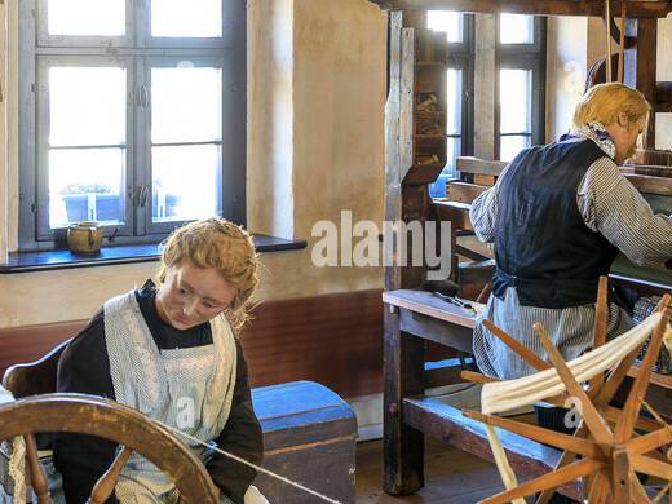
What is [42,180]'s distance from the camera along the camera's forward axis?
19.3 feet

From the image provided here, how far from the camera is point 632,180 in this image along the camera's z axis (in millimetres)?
4786

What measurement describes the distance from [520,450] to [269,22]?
8.95ft

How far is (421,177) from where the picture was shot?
214 inches

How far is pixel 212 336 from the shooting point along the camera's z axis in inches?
124

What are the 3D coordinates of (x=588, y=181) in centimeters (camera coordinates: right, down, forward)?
(80, -22, 428)

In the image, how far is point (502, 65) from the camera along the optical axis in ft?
23.0

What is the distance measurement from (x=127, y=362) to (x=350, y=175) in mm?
3433

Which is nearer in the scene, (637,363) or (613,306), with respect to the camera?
(637,363)

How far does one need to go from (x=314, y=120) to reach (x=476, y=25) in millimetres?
893

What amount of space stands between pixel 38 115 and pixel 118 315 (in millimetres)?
2937

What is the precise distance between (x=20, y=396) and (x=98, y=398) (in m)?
0.95

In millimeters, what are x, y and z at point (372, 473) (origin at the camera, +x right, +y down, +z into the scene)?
(162, 971, 5878)

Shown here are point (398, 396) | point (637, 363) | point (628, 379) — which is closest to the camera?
point (637, 363)

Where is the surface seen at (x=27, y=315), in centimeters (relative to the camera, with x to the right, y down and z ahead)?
(-127, 27, 561)

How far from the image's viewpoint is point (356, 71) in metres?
6.36

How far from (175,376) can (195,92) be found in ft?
10.9

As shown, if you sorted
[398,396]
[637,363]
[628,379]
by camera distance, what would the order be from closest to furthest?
[637,363]
[628,379]
[398,396]

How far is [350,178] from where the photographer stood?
6407 millimetres

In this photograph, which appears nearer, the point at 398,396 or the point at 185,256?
the point at 185,256

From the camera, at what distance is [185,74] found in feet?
20.3

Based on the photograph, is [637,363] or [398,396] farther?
[398,396]

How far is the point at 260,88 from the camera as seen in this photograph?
635cm
